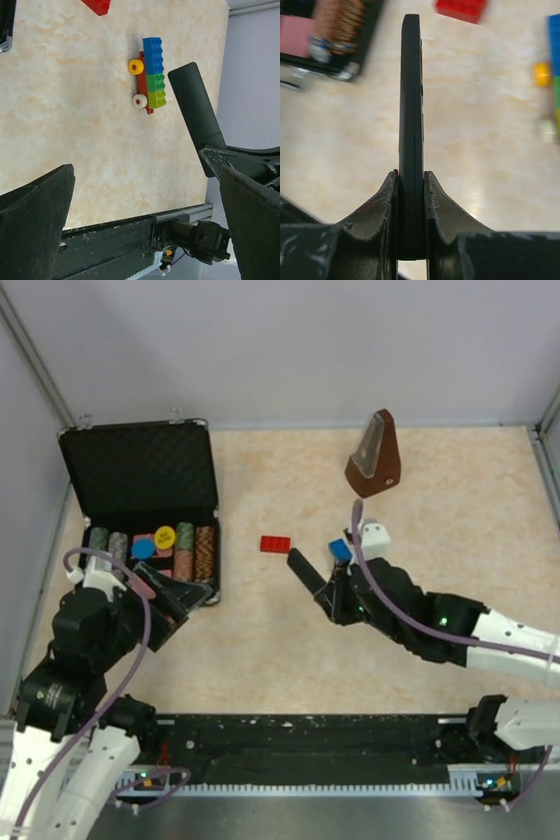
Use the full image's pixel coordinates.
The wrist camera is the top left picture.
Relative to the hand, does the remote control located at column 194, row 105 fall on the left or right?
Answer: right
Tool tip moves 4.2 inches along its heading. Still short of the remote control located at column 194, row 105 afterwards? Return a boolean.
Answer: true
